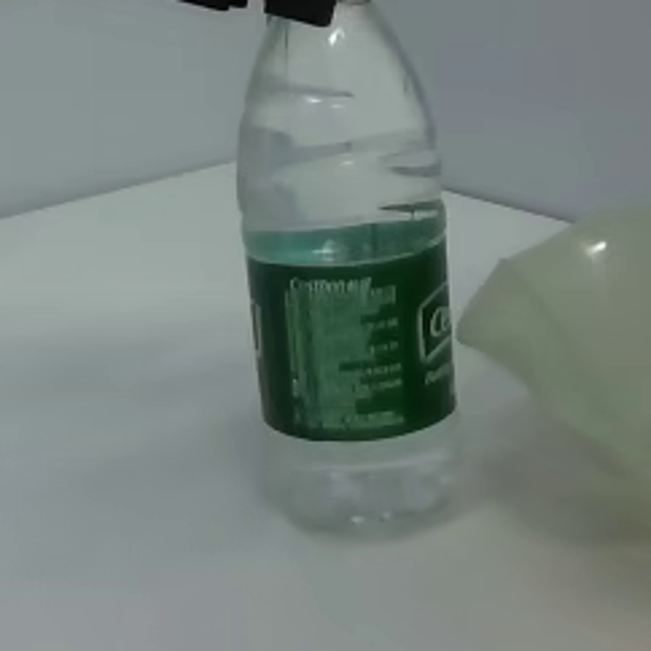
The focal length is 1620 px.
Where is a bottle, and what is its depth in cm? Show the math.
Pixel: (340, 141)
Edge pixels: (245, 234), (444, 216)
Span in the image = √((444 − 245)² + (234 − 216)²) = 200 px
True span ≈ 5.7 cm
Distance = focal length × true span ÷ span in the image = 1620 × 5.7 ÷ 200 = 46.2 cm
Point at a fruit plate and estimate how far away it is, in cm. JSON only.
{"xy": [633, 313], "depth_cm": 54.8}
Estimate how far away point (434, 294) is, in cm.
47.0
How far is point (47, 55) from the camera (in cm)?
92.3
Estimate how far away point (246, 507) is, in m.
0.514
